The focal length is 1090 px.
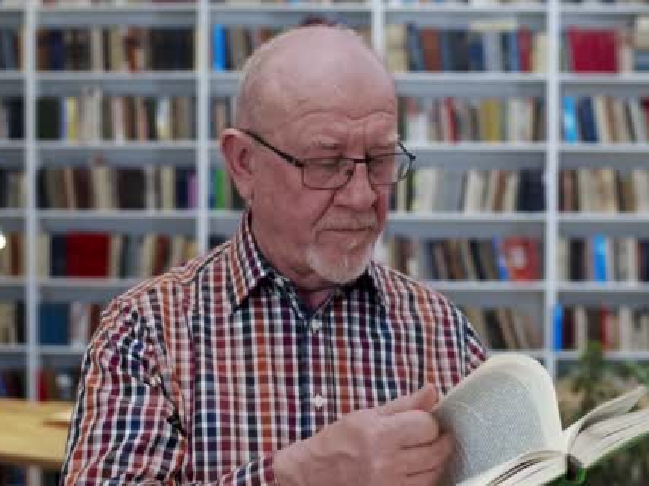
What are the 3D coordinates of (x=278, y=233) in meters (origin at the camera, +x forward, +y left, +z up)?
(1.40, 0.06, 0.01)

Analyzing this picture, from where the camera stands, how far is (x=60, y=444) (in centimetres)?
313

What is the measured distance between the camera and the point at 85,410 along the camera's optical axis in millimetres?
1251

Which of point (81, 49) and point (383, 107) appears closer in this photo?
point (383, 107)

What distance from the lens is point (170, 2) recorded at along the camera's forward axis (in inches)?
227

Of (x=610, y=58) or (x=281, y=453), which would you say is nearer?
(x=281, y=453)

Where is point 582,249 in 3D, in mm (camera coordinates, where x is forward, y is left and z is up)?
(5650, -1344, -36)

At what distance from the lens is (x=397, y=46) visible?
564 centimetres

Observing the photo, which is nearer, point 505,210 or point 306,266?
point 306,266

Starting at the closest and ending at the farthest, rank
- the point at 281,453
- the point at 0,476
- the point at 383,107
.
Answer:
the point at 281,453
the point at 383,107
the point at 0,476

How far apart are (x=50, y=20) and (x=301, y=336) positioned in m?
5.02

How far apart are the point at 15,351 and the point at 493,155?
2807 mm

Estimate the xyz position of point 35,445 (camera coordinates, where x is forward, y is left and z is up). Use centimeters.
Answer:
(311, 82, -58)

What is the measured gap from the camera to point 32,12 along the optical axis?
5.80 metres

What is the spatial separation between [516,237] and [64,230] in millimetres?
2496

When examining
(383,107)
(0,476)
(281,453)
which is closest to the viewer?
(281,453)

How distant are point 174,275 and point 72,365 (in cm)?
476

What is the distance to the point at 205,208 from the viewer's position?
5.72m

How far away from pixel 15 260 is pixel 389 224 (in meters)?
2.01

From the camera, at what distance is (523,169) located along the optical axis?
577 centimetres

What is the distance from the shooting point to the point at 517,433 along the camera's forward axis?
1.02 metres

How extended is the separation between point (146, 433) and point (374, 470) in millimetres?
309

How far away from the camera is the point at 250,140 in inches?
54.5
